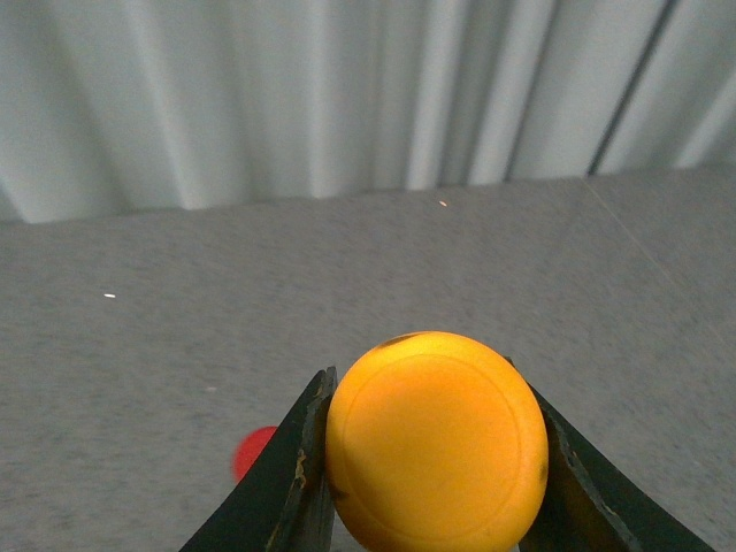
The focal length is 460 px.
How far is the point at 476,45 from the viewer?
1.538ft

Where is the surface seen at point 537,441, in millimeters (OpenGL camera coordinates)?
(28, -26, -75)

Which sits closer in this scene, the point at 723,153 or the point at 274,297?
the point at 274,297

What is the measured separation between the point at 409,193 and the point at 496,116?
5.16 inches

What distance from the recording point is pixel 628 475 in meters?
0.323

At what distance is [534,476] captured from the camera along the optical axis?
7.2 cm

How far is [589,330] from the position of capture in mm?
418

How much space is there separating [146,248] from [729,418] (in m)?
0.544

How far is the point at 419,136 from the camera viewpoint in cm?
51.5

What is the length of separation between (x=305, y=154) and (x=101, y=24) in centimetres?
21.2

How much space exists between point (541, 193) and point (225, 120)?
0.387m

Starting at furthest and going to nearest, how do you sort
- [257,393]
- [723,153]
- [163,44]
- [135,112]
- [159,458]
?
[723,153], [135,112], [163,44], [257,393], [159,458]

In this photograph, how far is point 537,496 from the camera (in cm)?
7.2

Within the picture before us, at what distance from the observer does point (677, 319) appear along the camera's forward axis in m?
0.434

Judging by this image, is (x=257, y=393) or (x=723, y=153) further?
(x=723, y=153)

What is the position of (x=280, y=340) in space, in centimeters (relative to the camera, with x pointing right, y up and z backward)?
(-7.5, -5.0, -39.4)

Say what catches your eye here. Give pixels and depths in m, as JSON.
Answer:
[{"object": "yellow button", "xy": [437, 442], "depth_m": 0.075}]

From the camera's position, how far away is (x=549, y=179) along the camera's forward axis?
60.5 cm
